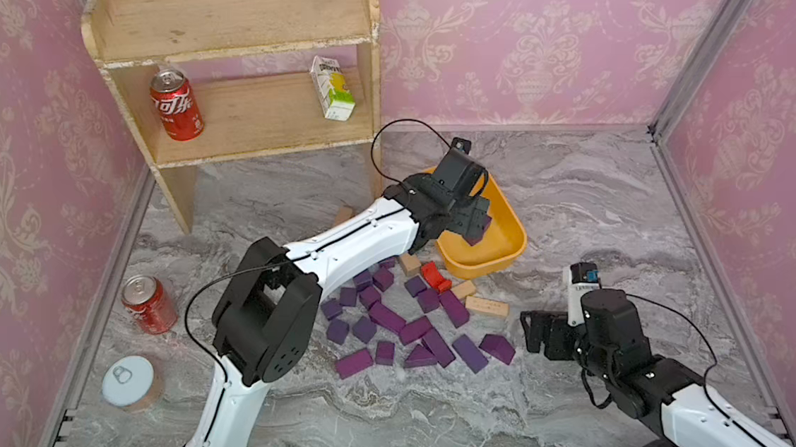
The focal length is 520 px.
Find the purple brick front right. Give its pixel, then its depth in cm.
(474, 358), 88.7 cm
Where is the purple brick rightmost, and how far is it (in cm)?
(498, 347), 88.0 cm
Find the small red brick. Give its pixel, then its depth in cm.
(430, 272), 98.3 cm
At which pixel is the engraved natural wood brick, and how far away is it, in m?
(472, 304), 0.941 m
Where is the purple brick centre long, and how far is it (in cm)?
(386, 318), 92.2 cm
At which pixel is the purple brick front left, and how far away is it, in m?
(346, 366), 0.881 m
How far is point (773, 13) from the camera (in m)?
0.922
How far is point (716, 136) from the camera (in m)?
1.072
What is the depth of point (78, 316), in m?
0.962
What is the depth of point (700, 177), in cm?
113.8
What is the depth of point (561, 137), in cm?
121.8
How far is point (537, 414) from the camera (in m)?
0.836
